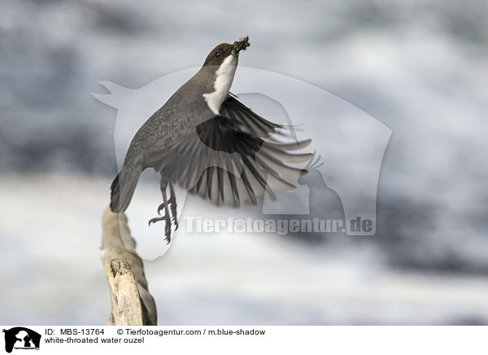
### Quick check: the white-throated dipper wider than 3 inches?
yes

